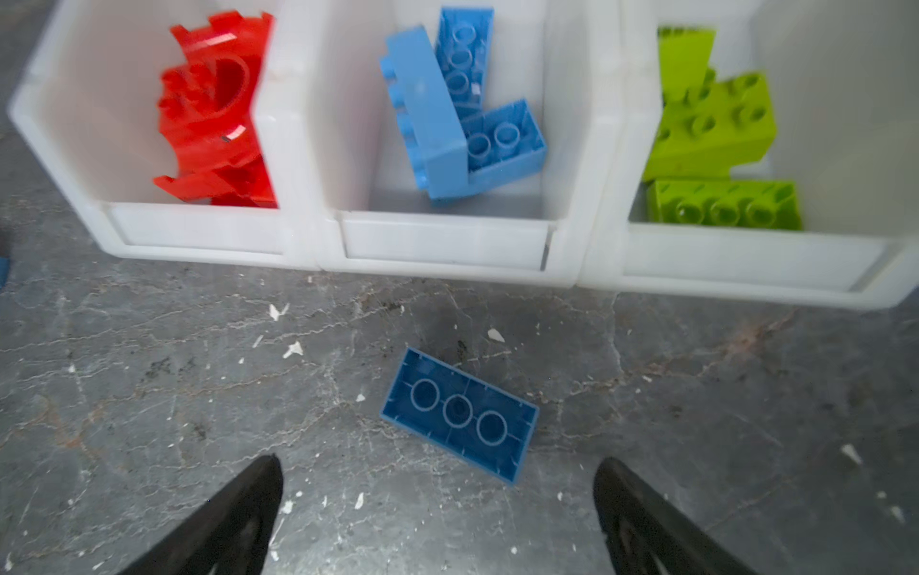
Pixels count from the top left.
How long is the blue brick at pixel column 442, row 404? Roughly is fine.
Best guess, 6 centimetres.
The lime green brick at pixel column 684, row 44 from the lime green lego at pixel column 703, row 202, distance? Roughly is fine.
That's roughly 7 centimetres.
